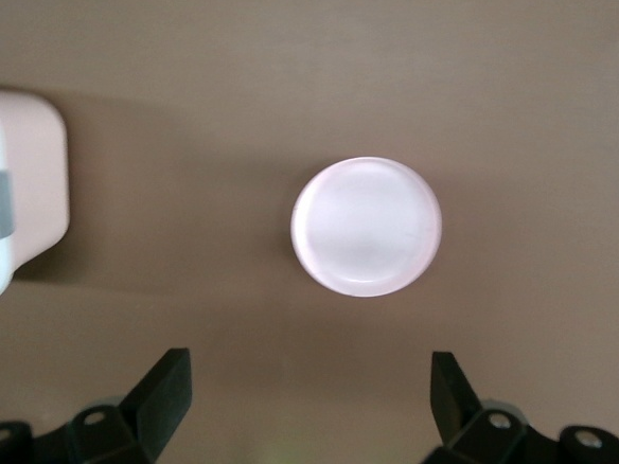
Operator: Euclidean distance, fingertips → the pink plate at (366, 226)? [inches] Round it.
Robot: 15
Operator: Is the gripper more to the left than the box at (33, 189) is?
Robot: nope
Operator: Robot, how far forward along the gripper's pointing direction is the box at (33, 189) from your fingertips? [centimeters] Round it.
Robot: 28
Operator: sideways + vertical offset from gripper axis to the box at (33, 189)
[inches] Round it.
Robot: 13 to the left, 2 up
